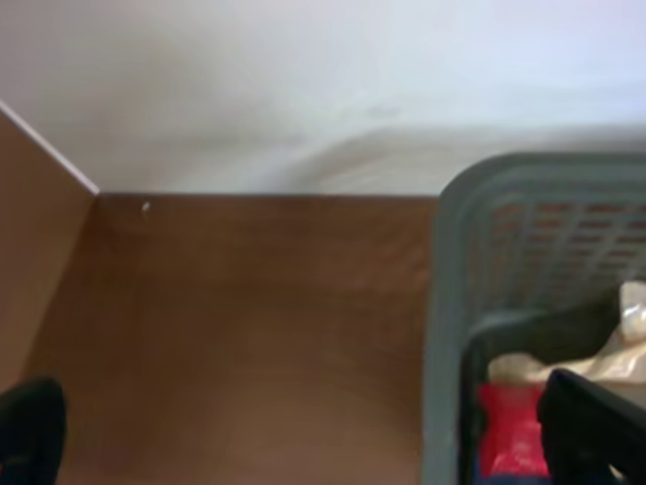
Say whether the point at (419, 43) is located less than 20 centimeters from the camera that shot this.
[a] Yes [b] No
b
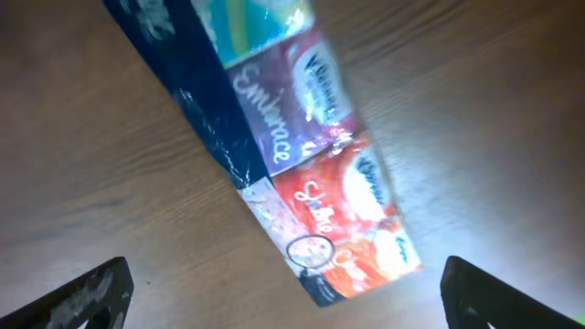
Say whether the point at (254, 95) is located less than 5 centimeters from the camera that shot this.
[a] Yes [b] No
b
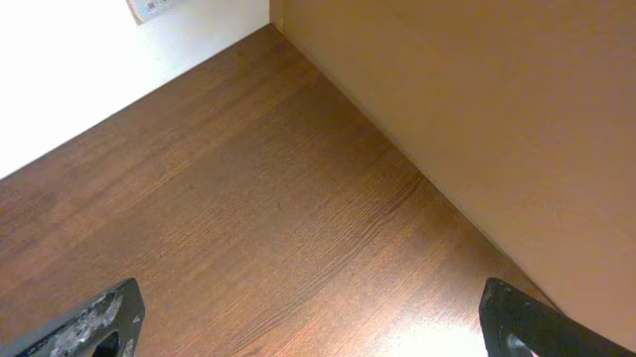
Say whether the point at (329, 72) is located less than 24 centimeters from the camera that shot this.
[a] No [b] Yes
a
